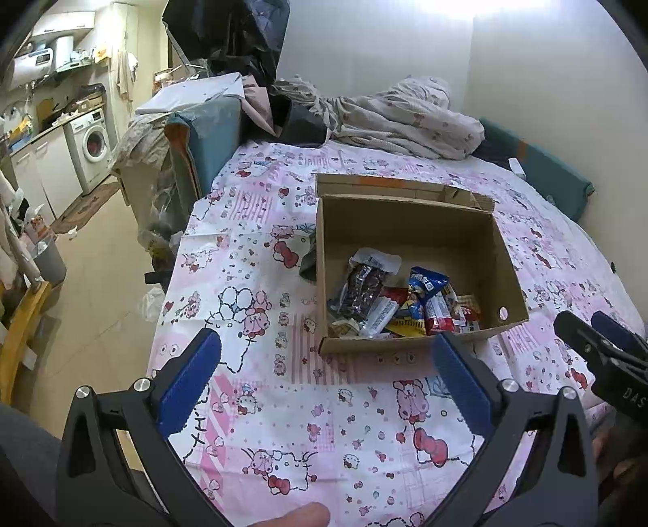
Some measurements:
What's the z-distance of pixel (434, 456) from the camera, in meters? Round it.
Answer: Approximately 0.20 meters.
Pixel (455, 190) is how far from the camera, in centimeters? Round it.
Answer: Approximately 46 centimeters.
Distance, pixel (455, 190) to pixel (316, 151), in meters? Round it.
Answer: Approximately 0.58 meters.
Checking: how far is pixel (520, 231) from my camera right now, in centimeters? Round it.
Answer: Approximately 57 centimeters.
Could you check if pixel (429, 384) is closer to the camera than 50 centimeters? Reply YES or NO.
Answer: YES.
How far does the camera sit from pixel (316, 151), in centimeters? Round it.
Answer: Approximately 87 centimeters.
